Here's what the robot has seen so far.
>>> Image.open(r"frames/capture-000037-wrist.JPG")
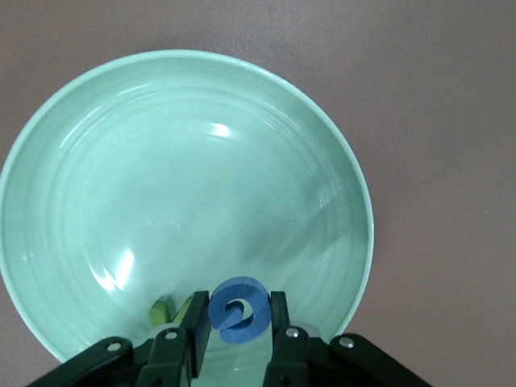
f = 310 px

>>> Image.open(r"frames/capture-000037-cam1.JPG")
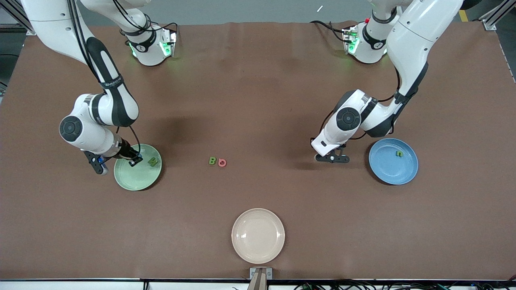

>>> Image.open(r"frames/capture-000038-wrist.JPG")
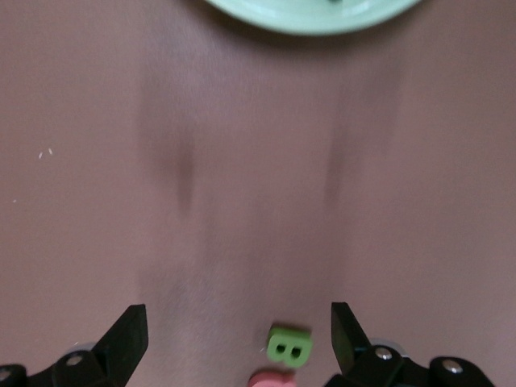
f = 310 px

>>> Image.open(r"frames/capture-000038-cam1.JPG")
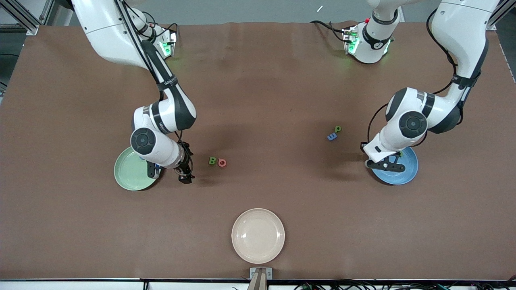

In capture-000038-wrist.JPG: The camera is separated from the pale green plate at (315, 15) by 16.5 centimetres.
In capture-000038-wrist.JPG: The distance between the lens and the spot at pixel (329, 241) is 21.5 centimetres.
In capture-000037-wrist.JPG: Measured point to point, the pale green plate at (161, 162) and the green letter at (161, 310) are 9.1 centimetres apart.
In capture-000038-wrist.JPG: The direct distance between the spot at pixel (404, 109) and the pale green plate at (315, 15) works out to 8.2 centimetres.
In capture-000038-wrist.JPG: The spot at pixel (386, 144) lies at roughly 20.2 centimetres from the camera.
